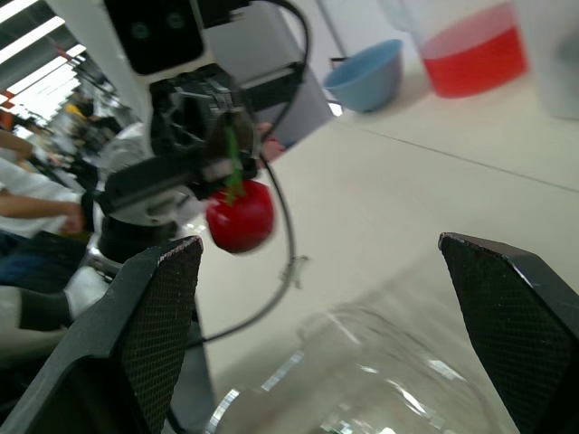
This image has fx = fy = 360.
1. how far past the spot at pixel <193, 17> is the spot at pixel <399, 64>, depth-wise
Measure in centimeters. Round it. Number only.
47
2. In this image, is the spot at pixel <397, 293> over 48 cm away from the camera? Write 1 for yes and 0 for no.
0
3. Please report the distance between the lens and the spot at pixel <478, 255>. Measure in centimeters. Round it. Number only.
8
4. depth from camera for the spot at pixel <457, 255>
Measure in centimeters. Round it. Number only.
9
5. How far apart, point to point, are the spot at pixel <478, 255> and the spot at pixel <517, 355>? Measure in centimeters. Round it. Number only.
2
